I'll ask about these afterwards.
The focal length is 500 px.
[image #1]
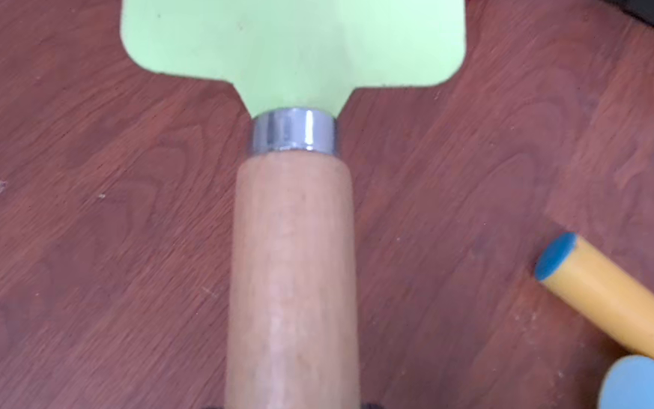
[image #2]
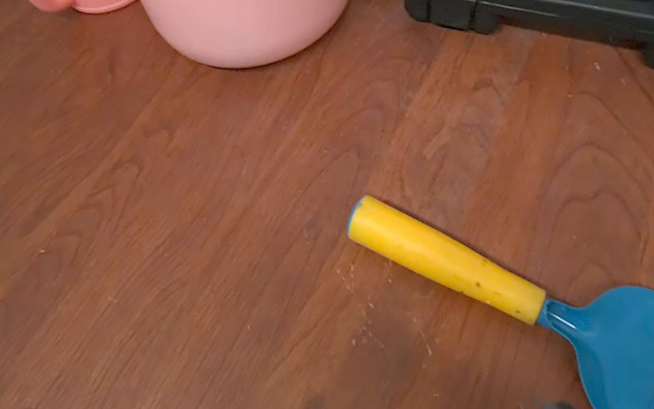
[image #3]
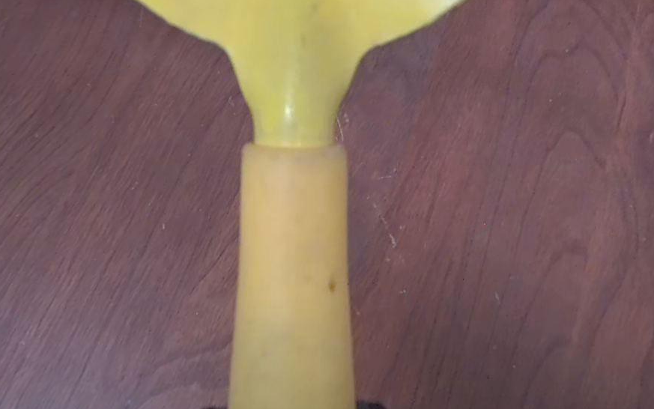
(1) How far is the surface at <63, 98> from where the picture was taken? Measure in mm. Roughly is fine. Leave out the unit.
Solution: 218
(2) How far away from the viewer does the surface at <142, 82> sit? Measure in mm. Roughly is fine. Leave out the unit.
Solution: 223
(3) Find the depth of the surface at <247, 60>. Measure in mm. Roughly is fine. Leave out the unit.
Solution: 89
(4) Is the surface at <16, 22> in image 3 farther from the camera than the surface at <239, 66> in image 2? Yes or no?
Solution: No
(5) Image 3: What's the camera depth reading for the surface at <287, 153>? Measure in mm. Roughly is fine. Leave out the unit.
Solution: 87
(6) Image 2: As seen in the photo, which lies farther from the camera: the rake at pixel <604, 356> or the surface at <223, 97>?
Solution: surface at <223, 97>
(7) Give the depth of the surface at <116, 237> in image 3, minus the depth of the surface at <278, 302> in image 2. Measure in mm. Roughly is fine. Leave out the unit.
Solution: -84
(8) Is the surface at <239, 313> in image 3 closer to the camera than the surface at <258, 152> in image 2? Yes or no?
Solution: Yes
